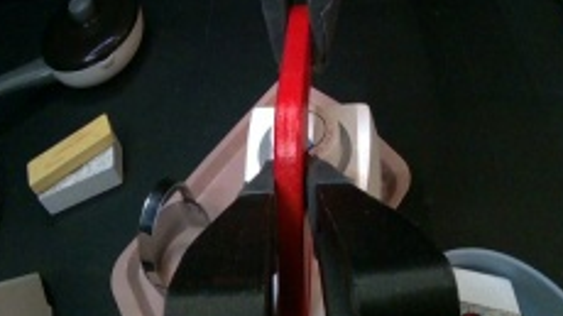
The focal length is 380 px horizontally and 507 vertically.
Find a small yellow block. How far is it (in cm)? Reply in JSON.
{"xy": [82, 145], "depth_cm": 30.7}
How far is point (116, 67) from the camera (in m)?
0.366
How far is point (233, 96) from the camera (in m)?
0.344
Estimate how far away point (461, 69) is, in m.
0.318
